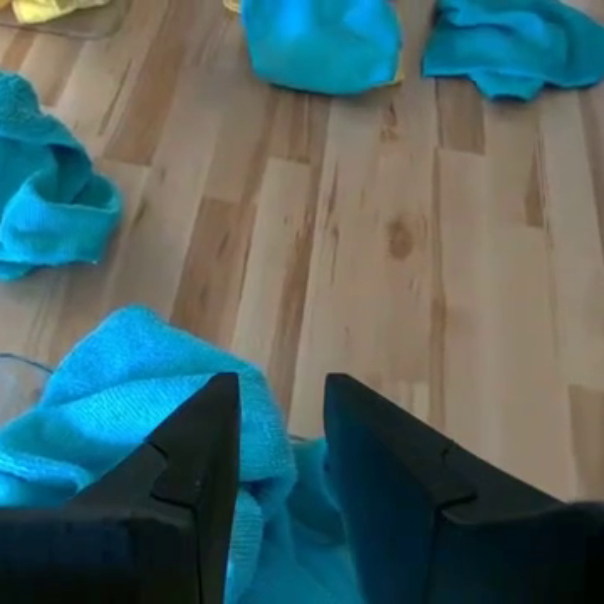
The sideways correction needed to align the end effector with the blue towel at [140, 363] is 0.05 m to the left.
The distance from the fingertips to the top teal towel at [322, 42] is 0.42 m.
